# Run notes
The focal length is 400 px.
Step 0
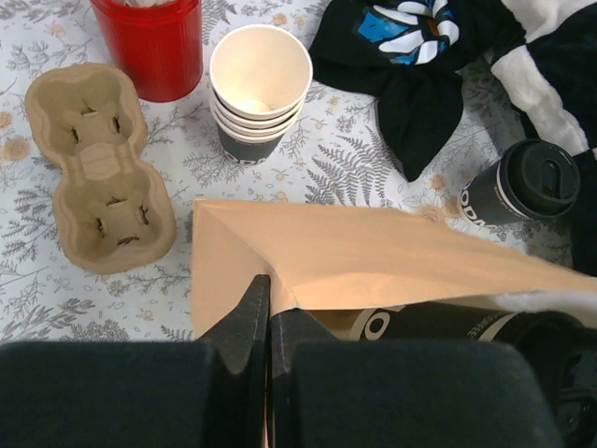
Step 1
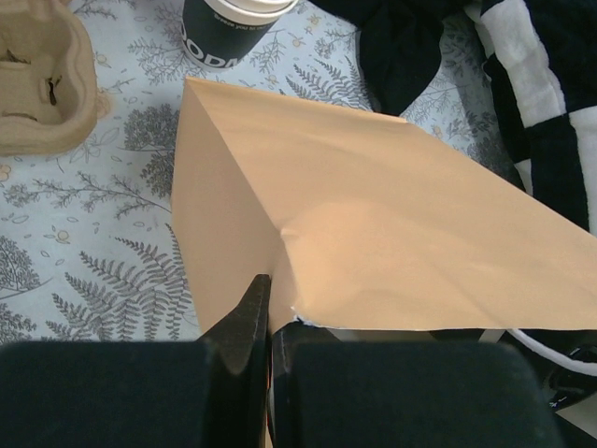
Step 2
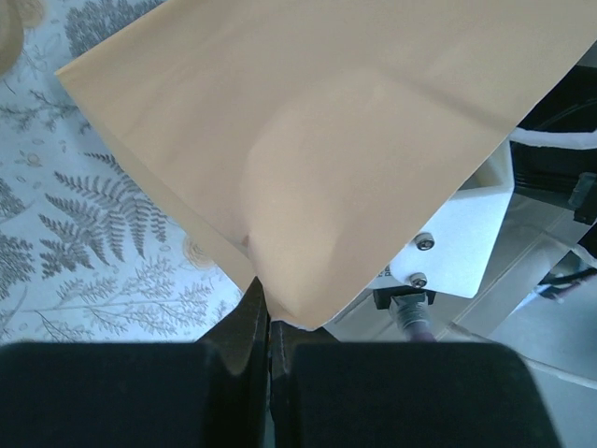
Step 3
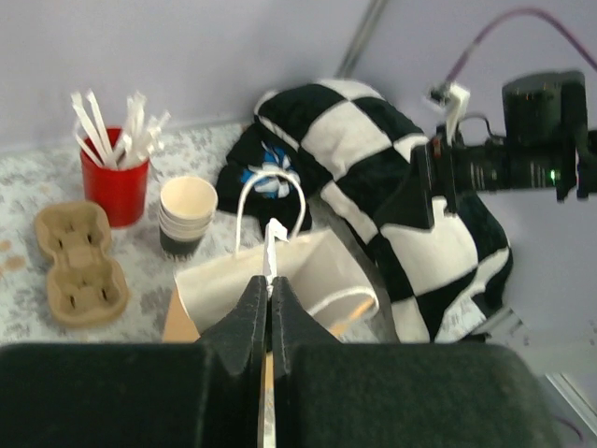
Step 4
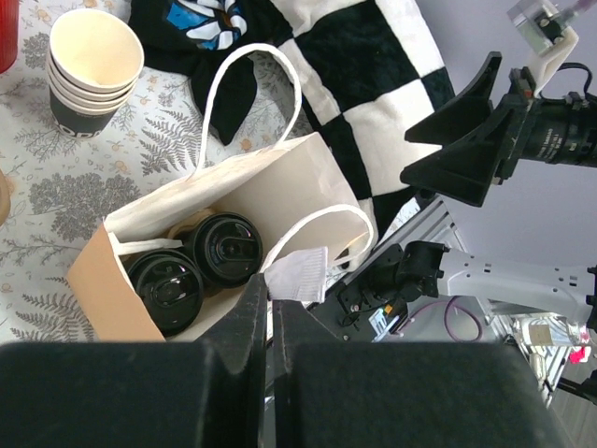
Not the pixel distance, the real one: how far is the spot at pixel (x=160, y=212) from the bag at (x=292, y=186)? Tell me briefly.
The spot at pixel (x=160, y=212) and the bag at (x=292, y=186) are 14.1 centimeters apart.

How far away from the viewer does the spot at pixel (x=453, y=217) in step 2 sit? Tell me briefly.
The z-distance from the camera to the spot at pixel (x=453, y=217) in step 2 is 12.0 centimeters.

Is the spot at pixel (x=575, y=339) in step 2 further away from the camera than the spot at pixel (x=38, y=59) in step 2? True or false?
True.

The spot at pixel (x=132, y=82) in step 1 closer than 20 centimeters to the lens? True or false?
False.

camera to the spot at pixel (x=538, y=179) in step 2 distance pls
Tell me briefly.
The distance between the lens and the spot at pixel (x=538, y=179) in step 2 is 16.6 centimeters.

